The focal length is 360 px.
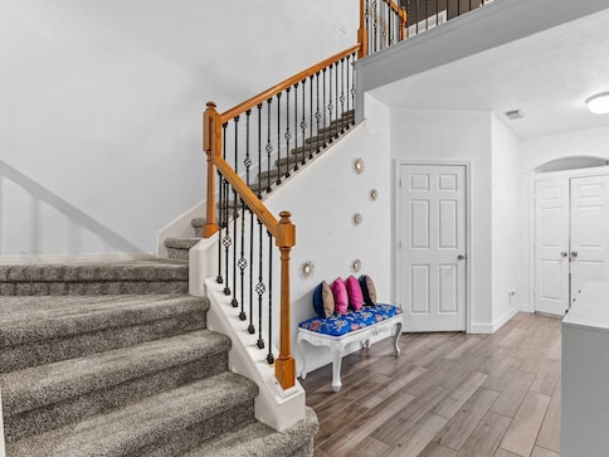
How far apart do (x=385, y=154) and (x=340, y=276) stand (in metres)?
1.66

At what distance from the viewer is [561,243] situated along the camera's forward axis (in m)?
4.87

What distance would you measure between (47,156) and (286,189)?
186 cm

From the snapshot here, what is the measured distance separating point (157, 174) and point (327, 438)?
268cm

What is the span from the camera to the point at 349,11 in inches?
212

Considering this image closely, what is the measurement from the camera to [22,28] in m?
2.88

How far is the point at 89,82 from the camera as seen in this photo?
314 cm

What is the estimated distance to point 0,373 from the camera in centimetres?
170

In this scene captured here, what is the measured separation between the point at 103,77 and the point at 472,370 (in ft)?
13.3

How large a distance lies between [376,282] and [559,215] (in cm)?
318

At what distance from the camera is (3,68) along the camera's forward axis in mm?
2814

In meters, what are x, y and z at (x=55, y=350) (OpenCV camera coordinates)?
(-1.18, 0.59, 1.83)

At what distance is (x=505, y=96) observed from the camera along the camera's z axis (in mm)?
3757

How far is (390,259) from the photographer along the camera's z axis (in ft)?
13.8

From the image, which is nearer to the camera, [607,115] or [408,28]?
[607,115]

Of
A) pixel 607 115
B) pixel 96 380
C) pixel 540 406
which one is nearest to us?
pixel 96 380

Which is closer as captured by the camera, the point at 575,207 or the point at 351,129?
the point at 351,129

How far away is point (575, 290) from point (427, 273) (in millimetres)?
2352

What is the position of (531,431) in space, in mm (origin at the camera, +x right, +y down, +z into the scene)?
(1400, 1248, 2051)

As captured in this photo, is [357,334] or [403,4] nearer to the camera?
[357,334]

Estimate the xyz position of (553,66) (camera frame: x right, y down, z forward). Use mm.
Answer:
(2252, -1468, 3044)

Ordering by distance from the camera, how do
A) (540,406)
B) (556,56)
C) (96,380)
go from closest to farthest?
(96,380) < (540,406) < (556,56)

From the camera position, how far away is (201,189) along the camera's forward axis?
3.72m
